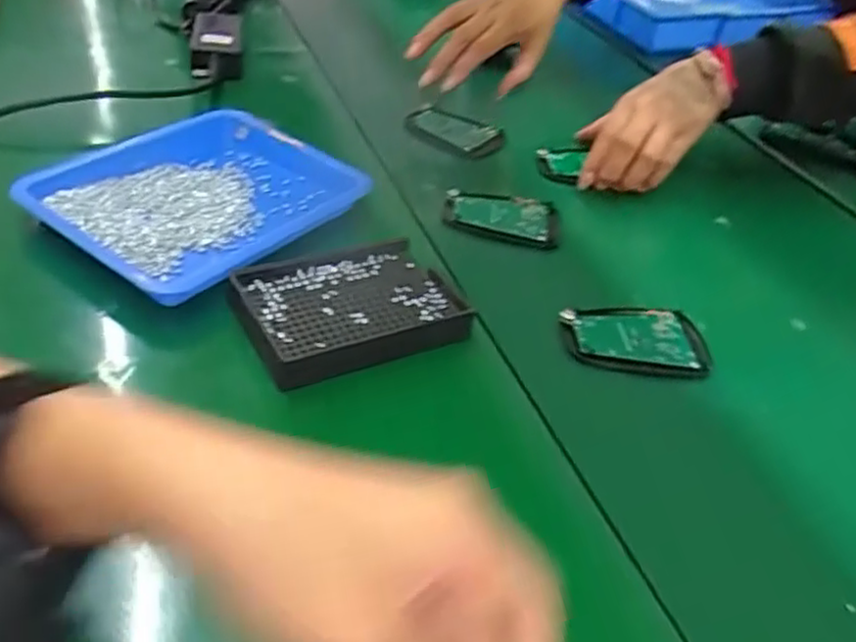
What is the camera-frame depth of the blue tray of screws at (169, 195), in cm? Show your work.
Opposite edges: (10, 195), (370, 182)
Real size parallel to the image plane ≈ 27.2 cm
Apparent size = √((370 - 10)² + (195 - 182)²) = 360 px
Focal length ≈ 720 px
Distance = focal length · real size / apparent size = 720 · 27.2 / 360 = 54.4 cm
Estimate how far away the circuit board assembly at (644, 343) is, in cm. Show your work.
Opposite edges: (565, 340), (705, 344)
Real size parallel to the image plane ≈ 9.7 cm
Apparent size = √((705 - 565)² + (344 - 340)²) = 140 px
Distance = focal length · real size / apparent size = 720 · 9.7 / 140 = 49.9 cm
